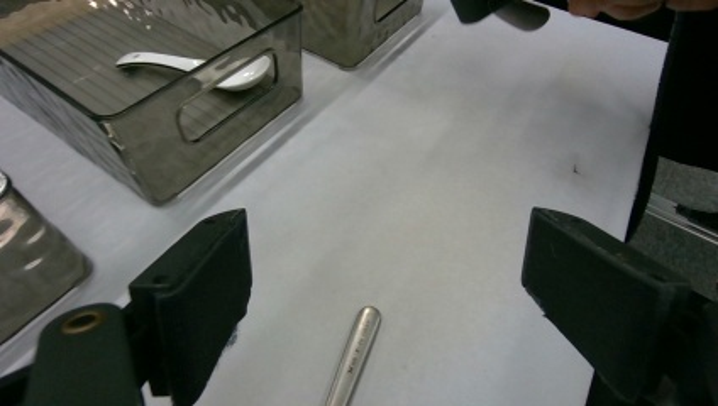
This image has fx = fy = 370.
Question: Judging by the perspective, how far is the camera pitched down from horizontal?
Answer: 55 deg

